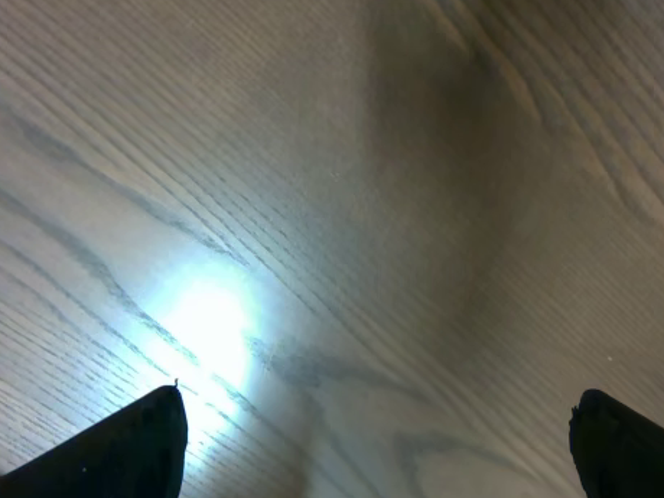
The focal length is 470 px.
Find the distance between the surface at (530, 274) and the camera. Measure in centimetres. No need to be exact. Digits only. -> 30
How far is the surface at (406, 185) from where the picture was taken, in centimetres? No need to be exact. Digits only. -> 29
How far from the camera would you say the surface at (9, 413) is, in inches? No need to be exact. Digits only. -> 12
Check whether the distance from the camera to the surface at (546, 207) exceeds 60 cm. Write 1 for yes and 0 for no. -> 0
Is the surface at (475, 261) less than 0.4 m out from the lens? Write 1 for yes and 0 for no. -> 1
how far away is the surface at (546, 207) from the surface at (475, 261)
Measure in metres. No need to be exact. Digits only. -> 0.06
